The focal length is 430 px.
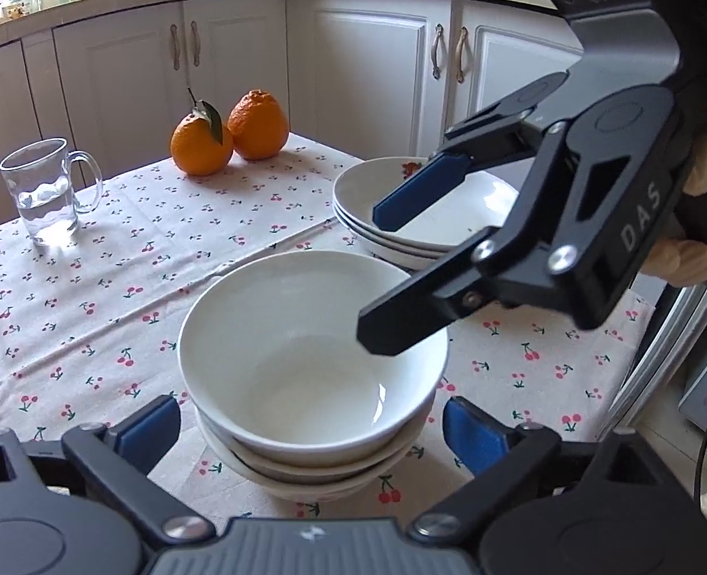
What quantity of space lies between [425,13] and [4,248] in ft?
3.295

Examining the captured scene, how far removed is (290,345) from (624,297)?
32.4 centimetres

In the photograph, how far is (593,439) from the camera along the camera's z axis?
0.753 feet

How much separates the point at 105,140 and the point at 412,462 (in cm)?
118.6

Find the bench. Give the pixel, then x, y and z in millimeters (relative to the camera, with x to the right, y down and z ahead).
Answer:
(87,281), at (-234, -7, 328)

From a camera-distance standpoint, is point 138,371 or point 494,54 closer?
point 138,371

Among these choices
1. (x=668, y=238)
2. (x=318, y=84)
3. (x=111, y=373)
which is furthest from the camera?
(x=318, y=84)

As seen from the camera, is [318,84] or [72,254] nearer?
[72,254]

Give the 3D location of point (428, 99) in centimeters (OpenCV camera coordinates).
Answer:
(20.1, -48.3, 102.7)

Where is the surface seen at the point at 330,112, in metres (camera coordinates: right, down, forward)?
(-0.065, -0.563, 1.305)

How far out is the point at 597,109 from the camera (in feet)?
0.365

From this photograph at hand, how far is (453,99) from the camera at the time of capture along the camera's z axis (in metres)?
0.989

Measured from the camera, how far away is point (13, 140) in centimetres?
79.8

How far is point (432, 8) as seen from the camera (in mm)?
874

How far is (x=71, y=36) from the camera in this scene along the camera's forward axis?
778mm

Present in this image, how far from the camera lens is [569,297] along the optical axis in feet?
0.253

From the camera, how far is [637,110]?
0.307ft

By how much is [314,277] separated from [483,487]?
0.150m
